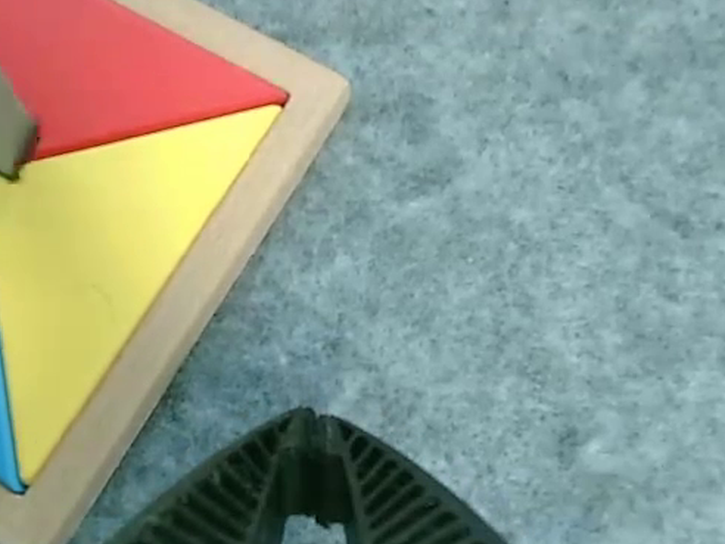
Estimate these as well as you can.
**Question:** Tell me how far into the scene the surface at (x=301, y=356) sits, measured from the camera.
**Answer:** It's about 14.4 centimeters away.

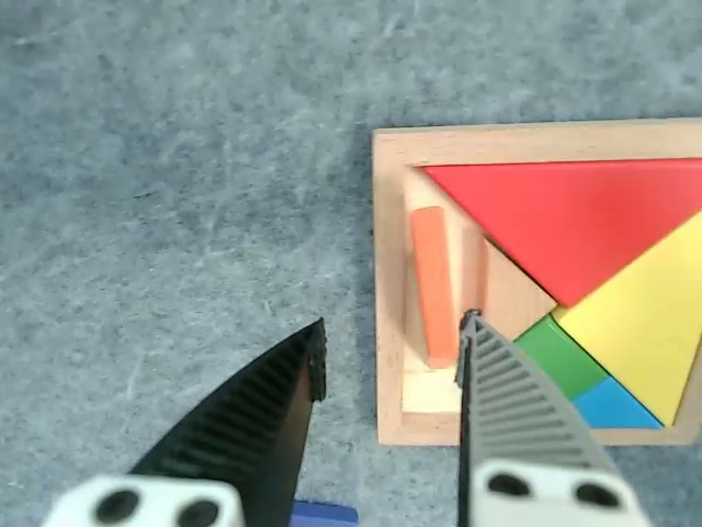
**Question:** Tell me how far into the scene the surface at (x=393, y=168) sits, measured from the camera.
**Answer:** It's about 14.6 centimeters away.

